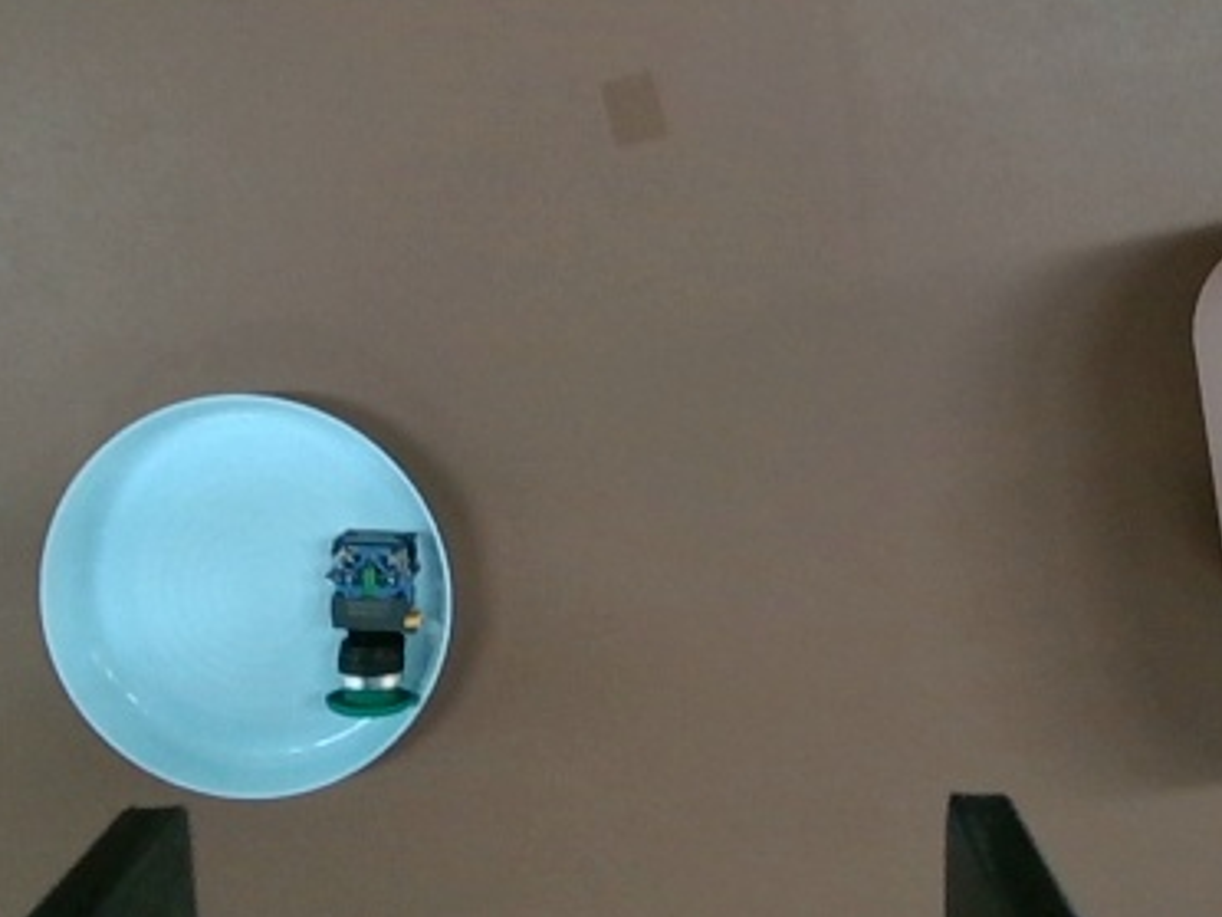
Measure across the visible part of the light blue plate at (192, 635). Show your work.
True size ≈ 18.3 cm
Opposite edges: (244, 396), (244, 797)
Size in the image = 797 − 396 = 401 px
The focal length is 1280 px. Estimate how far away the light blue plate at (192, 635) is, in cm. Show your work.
Distance from the camera = focal length × true size ÷ size in the image = 1280 × 18.3 ÷ 401 = 58.4 cm
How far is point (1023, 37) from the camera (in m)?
0.563
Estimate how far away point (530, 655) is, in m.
0.587
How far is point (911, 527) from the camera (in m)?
0.581
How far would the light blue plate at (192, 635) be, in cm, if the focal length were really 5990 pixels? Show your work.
Distance from the camera = focal length × true size ÷ size in the image = 5990 × 18.3 ÷ 401 = 273.4 cm
